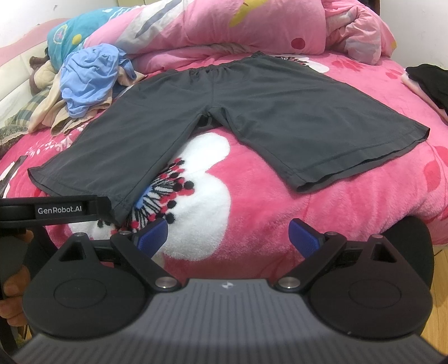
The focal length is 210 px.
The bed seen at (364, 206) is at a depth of 18 cm.
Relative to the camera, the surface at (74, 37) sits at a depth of 64 cm.
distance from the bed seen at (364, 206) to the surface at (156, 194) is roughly 22 cm
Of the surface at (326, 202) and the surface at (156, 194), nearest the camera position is the surface at (326, 202).
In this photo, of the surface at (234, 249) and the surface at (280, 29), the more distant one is the surface at (280, 29).
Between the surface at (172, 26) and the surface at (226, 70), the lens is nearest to the surface at (226, 70).
